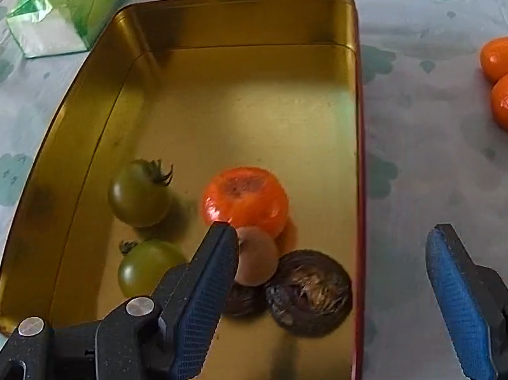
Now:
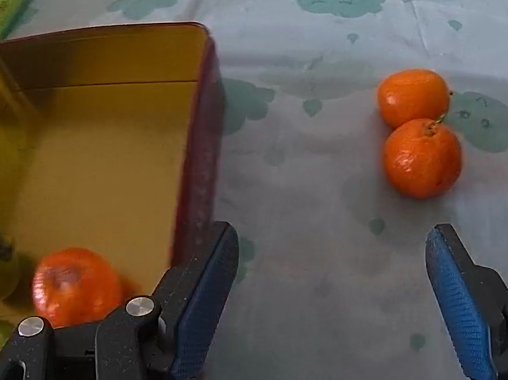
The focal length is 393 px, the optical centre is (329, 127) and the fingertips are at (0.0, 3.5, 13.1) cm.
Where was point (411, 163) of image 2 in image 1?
out of view
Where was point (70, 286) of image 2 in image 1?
[251, 194]
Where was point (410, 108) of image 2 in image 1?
out of view
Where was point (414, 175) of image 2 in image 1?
out of view
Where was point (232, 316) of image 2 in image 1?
[383, 223]
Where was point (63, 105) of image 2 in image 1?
[195, 65]
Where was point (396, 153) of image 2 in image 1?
[503, 95]
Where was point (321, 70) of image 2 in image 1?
[429, 38]
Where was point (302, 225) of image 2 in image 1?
[432, 152]
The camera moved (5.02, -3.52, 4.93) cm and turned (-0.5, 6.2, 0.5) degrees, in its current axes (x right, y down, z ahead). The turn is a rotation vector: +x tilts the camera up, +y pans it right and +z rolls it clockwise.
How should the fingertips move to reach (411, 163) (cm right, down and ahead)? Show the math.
In image 1: out of view, so can't triangulate
Depth ≈ 17.9 cm
Right of the camera = (x - centre x) * depth / focal length = (411 - 329) * 17.9 / 393 = 3.7 cm
Down from the camera = (y - centre y) * depth / focal length = (163 - 127) * 17.9 / 393 = 1.6 cm
From the fingertips = (right, down, depth) - fingertips = (3.7, 1.6, 17.9) - (0.0, 3.5, 13.1) = (3.7, -1.9, 4.8) cm
If I closed now, would that point be between the fingertips? no
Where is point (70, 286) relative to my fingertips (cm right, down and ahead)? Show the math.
In image 1: (251, 194)
Lens distortion: too large to triangulate
Depth ≈ 12.5 cm
Right of the camera ≈ -10.6 cm
Down from the camera ≈ 6.5 cm
From the fingertips = (right, down, depth) - fingertips = (-10.6, 6.5, 12.5) - (0.0, 3.5, 13.1) = (-10.6, 3.0, -0.6) cm
If I closed now, would that point be between the fingertips? no
